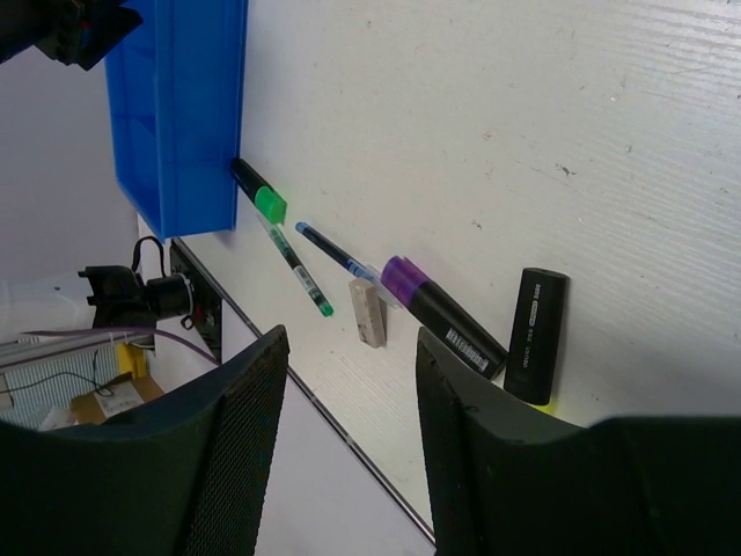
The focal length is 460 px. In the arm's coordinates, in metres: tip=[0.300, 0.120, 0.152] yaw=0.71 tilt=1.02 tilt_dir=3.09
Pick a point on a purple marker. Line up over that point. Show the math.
Purple marker: pixel (425, 300)
Spot straight below the gripper: (557, 276)
Offset right in the image ≈ -0.086 m
Offset up in the image ≈ -0.032 m
Image right, in the arm's axes = (cos(yaw), sin(yaw)) = (cos(0.71), sin(0.71)) = (0.758, 0.652)
Image up, in the arm's axes = (-sin(yaw), cos(yaw)) = (-0.652, 0.758)
Move = offset right * image right + offset up * image up = -0.086 * (0.758, 0.652) + (-0.032) * (-0.652, 0.758) = (-0.044, -0.080) m
Target = tip + move = (0.300, 0.120) + (-0.044, -0.080) = (0.256, 0.040) m
Length of the move = sqrt((-0.044)^2 + (-0.080)^2) = 0.091 m
Lined up already (within 0.02 m)? 0.091 >= 0.02, so no
